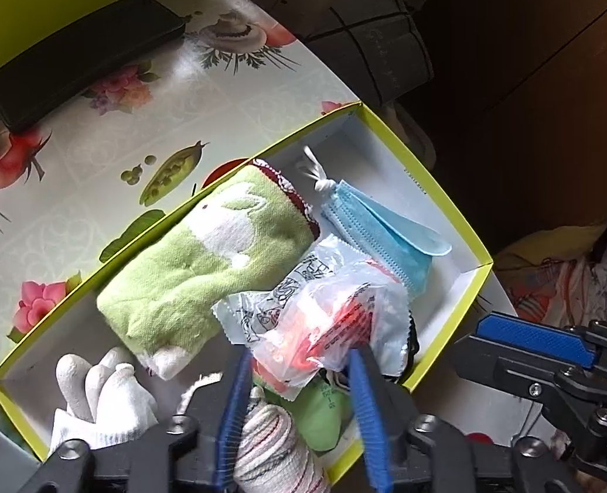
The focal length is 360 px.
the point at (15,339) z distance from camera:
150 millimeters
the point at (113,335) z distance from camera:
170 millimeters
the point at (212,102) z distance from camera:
240 millimeters
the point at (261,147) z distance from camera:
241 millimeters
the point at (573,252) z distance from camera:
773 millimeters
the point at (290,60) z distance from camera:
277 millimeters
